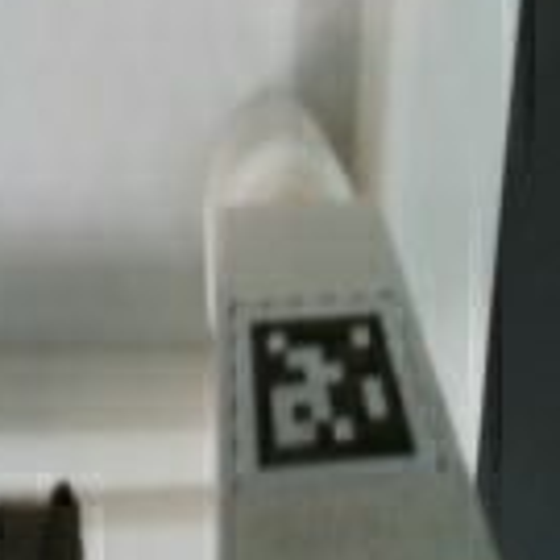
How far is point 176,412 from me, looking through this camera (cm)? 14.5 cm
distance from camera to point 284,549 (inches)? 2.9 in
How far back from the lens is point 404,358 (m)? 0.093 m
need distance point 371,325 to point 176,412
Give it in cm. 6.0 cm
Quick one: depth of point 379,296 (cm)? 10.2 cm
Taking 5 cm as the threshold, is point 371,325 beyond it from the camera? yes
